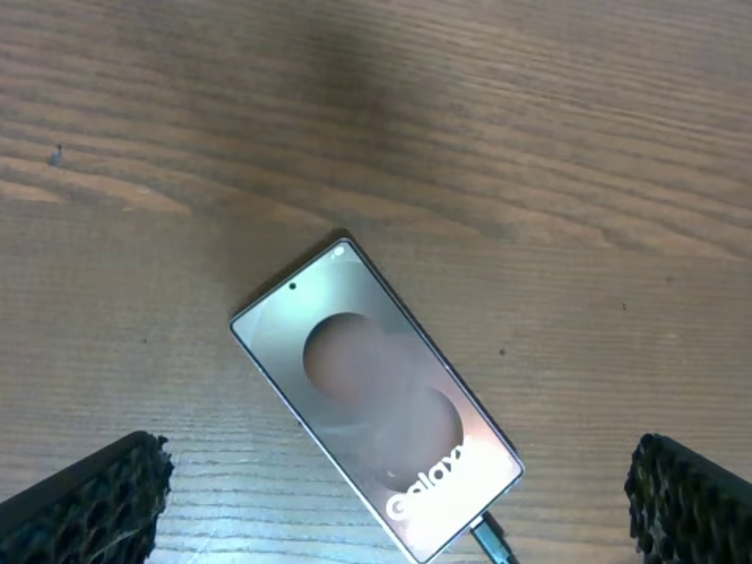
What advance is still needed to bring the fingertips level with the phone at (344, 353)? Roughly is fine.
Around 16 centimetres

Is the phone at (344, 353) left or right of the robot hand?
Left

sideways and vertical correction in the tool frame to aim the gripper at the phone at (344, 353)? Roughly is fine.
Left: 3 centimetres, down: 8 centimetres

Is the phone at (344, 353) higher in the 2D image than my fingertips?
Yes

